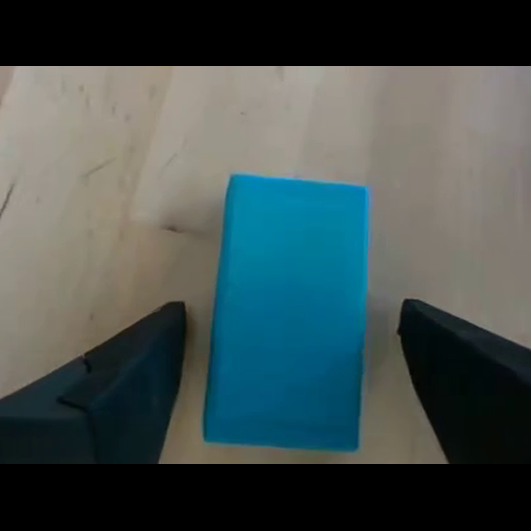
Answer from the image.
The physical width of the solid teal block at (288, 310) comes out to 3cm.
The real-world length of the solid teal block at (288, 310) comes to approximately 6cm.
